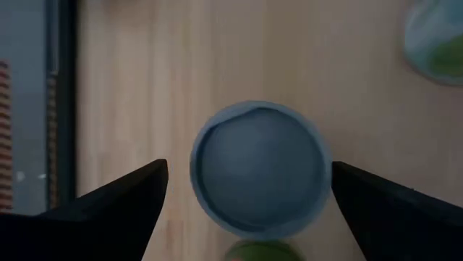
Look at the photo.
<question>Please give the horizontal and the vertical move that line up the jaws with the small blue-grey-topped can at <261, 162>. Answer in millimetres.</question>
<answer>Translate 3 millimetres right and 5 millimetres up.</answer>
